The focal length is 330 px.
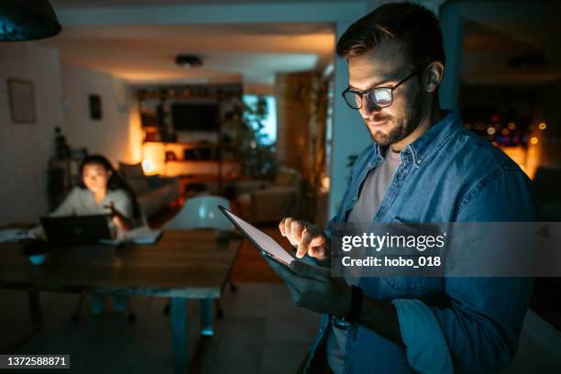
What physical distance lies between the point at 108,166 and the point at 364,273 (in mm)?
2158

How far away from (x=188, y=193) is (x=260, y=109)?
2.22 meters

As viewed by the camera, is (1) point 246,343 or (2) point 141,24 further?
(2) point 141,24

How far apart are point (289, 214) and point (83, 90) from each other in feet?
14.3

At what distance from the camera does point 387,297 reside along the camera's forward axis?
0.75m

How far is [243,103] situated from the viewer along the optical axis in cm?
680

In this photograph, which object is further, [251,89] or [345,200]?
[251,89]

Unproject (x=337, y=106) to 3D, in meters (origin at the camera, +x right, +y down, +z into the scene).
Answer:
(0.54, -0.76, 3.14)

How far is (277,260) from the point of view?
616 mm

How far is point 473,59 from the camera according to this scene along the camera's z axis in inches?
181

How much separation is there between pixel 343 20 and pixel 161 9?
168 centimetres

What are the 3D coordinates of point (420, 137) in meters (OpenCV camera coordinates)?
(0.33, -0.11, 0.77)

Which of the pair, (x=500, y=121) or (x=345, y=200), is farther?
(x=500, y=121)

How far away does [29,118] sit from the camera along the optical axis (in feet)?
12.9

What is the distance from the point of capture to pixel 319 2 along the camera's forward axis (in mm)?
2932

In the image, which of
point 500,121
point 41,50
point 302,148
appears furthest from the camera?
point 302,148

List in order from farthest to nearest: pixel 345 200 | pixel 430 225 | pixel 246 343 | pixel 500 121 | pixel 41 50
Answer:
pixel 500 121
pixel 41 50
pixel 246 343
pixel 345 200
pixel 430 225

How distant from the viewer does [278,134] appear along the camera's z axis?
7.00 meters

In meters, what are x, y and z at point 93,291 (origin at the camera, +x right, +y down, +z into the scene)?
(-0.86, 0.48, 1.51)

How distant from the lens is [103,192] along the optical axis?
241cm

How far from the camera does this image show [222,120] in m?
7.79

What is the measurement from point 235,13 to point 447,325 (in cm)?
318

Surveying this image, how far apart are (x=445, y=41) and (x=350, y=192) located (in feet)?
5.72
